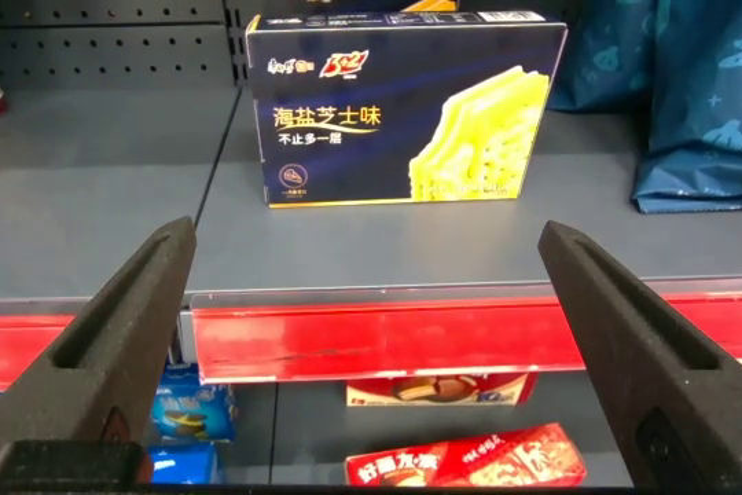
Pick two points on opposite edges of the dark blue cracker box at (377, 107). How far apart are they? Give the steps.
Real size ≈ 16.3 cm
Opposite edges: (256, 112), (544, 102)
Size in pixels = √((544 - 256)² + (112 - 102)²) = 288 px
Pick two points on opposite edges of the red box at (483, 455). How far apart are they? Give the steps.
Real size ≈ 22.5 cm
Opposite edges: (366, 455), (579, 455)
Size in pixels = 579 - 366 = 213 px
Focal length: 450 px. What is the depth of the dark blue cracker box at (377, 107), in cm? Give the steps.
Distance = focal length × real size / size in pixels = 450 × 16.3 / 288 = 25.5 cm
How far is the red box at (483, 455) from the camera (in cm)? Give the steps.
Distance = focal length × real size / size in pixels = 450 × 22.5 / 213 = 47.5 cm
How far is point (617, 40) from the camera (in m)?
0.353
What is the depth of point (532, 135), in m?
0.267
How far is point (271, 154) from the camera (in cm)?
26.8
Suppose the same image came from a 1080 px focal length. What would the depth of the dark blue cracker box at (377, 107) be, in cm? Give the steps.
Distance = focal length × real size / size in pixels = 1080 × 16.3 / 288 = 61.1 cm
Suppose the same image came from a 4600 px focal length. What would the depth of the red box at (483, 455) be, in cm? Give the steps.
Distance = focal length × real size / size in pixels = 4600 × 22.5 / 213 = 485.9 cm
